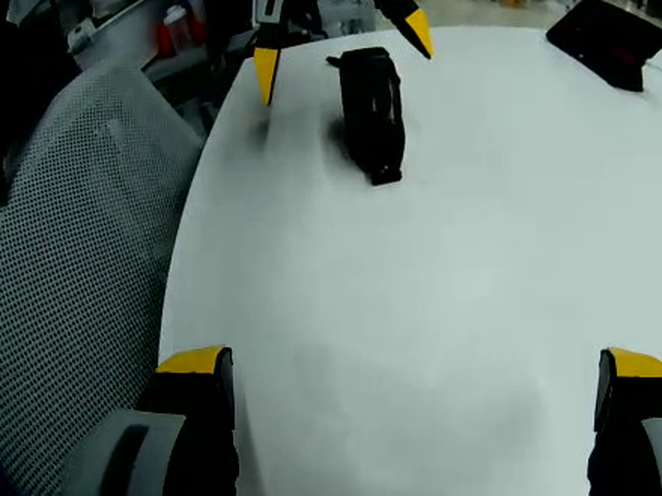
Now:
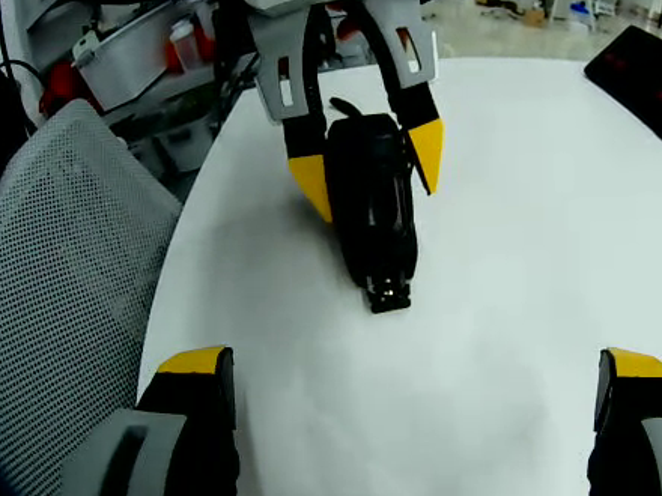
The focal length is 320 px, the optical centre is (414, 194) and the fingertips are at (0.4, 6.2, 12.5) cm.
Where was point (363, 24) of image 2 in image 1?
out of view
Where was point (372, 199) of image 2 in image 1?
[374, 94]
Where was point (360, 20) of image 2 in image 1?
out of view
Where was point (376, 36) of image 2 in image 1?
out of view
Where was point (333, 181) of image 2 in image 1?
[345, 86]
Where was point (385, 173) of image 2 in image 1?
[384, 79]
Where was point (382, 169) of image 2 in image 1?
[382, 76]
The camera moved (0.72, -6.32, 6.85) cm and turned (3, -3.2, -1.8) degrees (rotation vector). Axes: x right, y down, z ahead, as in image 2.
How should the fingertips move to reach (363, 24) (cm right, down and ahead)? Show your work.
In image 1: out of view, so can't triangulate
Depth ≈ 15.8 cm
Right of the camera ≈ -2.8 cm
Down from the camera ≈ -9.5 cm
Offset = (right, down, depth) - fingertips = (-2.8, -9.5, 15.8) - (0.4, 6.2, 12.5) = (-3.2, -15.7, 3.3) cm
Would closing now pinch that exact spot? no
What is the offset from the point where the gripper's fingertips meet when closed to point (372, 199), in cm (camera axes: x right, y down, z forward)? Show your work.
In image 1: (374, 94)
Lens distortion: small
Without the rotation = (374, 94) rotated by (-3, 3.2, 1.8) degrees = (395, 112)
Shift in y = 112 - 199 = -87 px
Pixels from centre = 112 - 194 = -82 px
Depth = (focal length · move down - pixels from centre · move ahead) / shift = (320 · (-6.32) - (-82) · 6.85) / (-87) = (-2022.4 - (-561.7)) / (-87) = -1460.7 / (-87) = 16.8 cm
Right of the camera = (x - centre x) · depth / focal length = (372 - 414) · 16.8 / 320 = -2.2 cm
Down from the camera = (y - centre y) · depth / focal length = (199 - 194) · 16.8 / 320 = 0.3 cm
Offset = (right, down, depth) - fingertips = (-2.2, 0.3, 16.8) - (0.4, 6.2, 12.5) = (-2.6, -5.9, 4.3) cm
Would closing now pinch that exact spot? no
